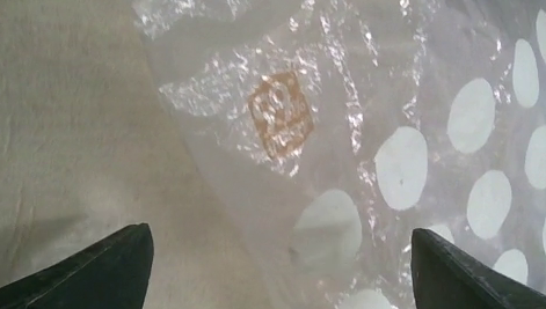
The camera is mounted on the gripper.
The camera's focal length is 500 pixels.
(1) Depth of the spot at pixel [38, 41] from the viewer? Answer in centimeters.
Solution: 14.7 cm
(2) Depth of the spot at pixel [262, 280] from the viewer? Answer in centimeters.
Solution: 22.4 cm
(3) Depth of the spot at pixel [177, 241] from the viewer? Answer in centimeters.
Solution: 19.1 cm
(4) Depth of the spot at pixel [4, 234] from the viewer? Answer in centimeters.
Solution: 14.8 cm
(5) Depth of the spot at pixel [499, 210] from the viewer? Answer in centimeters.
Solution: 21.6 cm
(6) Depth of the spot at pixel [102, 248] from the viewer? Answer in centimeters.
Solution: 12.1 cm
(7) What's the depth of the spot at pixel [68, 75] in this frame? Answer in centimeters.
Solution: 15.5 cm
